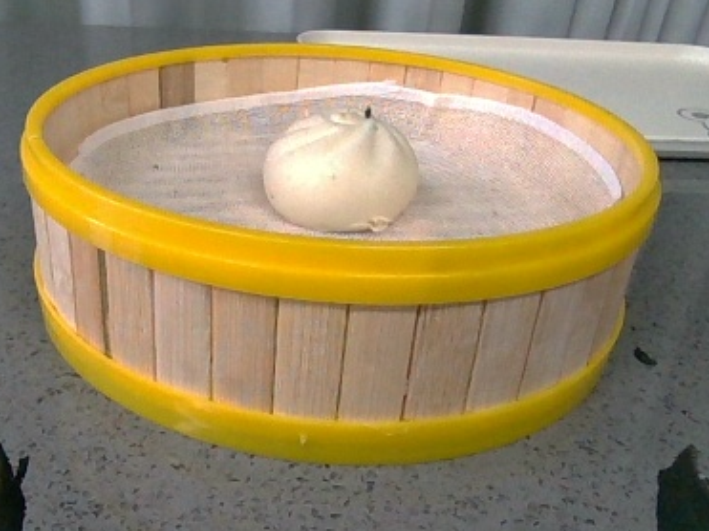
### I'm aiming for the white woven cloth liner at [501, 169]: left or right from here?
Hmm, right.

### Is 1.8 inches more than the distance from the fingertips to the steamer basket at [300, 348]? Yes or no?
No

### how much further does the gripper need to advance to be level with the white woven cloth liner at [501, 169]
Close to 24.2 centimetres.

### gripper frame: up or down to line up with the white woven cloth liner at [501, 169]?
Go down.

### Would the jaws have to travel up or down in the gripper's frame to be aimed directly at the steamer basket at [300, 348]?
It's down.

